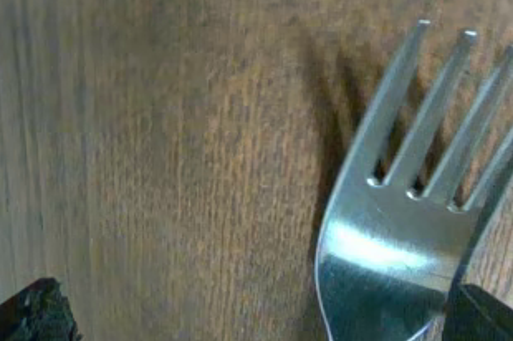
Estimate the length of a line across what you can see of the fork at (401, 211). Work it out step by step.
True size ≈ 2.7 cm
Edges: (338, 177), (473, 249)
Size in pixels = √((473 - 338)² + (249 - 177)²) = 153 px
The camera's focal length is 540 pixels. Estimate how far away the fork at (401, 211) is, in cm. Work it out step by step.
Distance from the camera = focal length × true size / size in pixels = 540 × 2.7 / 153 = 9.5 cm
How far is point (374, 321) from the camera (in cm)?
10.4
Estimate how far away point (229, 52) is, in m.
0.10
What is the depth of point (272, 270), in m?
0.11
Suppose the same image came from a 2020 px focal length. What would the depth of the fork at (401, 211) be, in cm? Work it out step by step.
Distance from the camera = focal length × true size / size in pixels = 2020 × 2.7 / 153 = 35.6 cm
